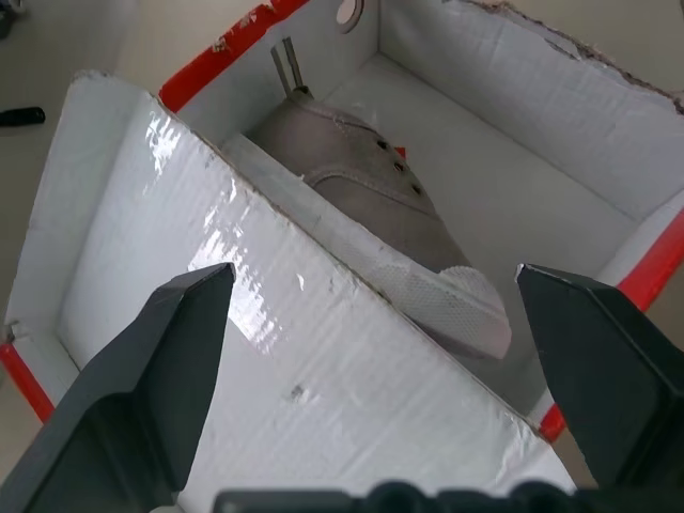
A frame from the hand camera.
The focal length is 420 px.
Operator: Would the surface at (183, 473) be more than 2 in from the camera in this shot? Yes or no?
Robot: yes
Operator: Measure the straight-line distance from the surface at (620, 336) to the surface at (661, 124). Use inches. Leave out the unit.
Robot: 5.9
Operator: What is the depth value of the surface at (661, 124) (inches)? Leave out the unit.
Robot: 6.7
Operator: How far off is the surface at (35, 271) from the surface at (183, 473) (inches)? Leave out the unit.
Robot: 7.0
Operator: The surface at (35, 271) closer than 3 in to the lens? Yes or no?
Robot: no
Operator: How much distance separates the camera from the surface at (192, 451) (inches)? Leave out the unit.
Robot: 3.1
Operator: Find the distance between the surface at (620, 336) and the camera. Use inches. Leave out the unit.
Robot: 2.7
